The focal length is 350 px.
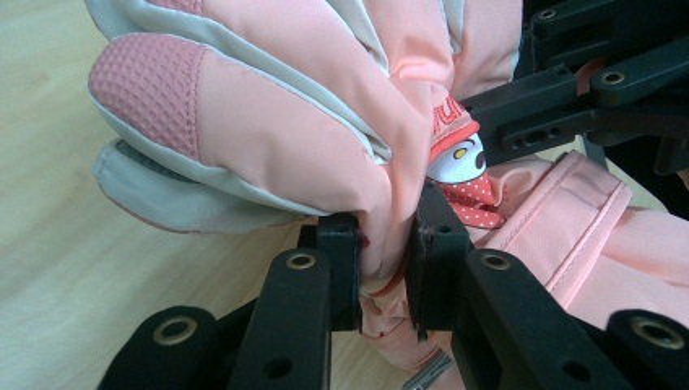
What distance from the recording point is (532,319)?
0.05m

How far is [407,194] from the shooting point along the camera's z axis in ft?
0.27

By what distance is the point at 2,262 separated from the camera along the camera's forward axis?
0.506 feet

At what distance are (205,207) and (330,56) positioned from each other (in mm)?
43

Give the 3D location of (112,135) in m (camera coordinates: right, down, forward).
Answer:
(-0.129, -0.033, 0.195)

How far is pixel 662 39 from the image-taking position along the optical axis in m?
0.12

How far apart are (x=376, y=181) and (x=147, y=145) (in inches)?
1.88

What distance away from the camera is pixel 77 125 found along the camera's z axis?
0.627ft

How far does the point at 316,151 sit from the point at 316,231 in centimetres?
2.0

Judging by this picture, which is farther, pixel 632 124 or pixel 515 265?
pixel 632 124

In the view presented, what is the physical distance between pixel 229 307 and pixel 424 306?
0.12m

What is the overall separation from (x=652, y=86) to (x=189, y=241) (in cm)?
19.1

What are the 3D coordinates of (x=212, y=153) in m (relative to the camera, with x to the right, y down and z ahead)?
(-0.026, -0.008, 0.070)

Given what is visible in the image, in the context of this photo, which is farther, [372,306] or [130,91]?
[372,306]

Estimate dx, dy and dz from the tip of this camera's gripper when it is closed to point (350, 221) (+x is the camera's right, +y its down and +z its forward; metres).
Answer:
(-0.008, -0.001, -0.033)

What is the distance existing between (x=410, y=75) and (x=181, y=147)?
54 mm

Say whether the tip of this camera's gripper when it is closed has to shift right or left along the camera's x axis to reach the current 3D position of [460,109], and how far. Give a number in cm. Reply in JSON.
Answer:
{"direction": "right", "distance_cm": 1.9}

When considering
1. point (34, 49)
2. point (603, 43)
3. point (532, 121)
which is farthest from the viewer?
point (34, 49)

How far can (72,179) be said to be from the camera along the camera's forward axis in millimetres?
178

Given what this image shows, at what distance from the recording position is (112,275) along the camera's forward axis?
6.50 inches

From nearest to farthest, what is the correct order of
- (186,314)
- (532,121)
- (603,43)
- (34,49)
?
1. (186,314)
2. (532,121)
3. (603,43)
4. (34,49)

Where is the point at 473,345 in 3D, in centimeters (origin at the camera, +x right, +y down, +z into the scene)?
(2.6, 3.0, 7.0)

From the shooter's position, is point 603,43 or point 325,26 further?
point 603,43

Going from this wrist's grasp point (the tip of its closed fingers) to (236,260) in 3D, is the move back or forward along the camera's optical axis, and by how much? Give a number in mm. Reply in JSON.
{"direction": "forward", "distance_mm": 72}

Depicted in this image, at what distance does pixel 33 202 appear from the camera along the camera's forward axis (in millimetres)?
168

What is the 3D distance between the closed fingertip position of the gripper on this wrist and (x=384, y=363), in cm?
10.9

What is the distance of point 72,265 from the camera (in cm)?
16.2
